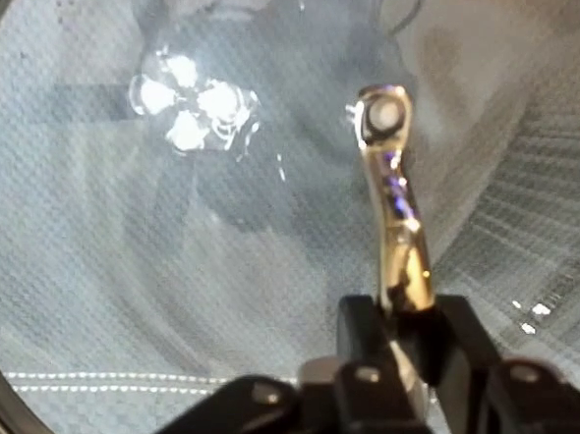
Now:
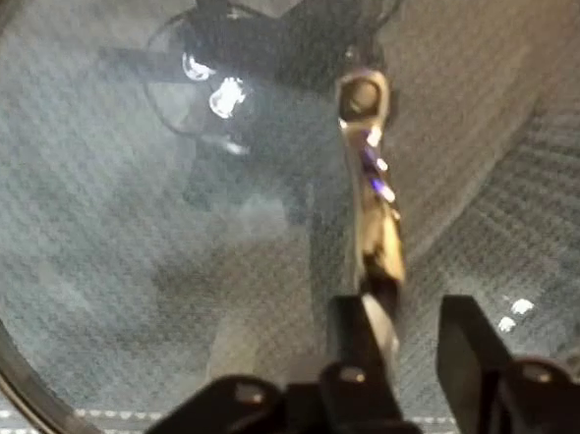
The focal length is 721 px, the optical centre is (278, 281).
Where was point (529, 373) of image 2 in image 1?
on the gripper
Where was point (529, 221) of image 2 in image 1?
out of view
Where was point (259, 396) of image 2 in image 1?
on the gripper
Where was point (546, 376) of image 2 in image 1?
on the gripper
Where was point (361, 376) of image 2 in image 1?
on the gripper
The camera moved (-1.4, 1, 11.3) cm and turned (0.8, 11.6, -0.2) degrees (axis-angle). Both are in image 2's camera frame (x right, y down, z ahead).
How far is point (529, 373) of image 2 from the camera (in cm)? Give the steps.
In image 1: it moves with the camera, so can't triangulate
Estimated depth ≈ 12.9 cm
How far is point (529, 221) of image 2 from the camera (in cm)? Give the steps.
In image 1: out of view, so can't triangulate
Estimated depth ≈ 25.8 cm
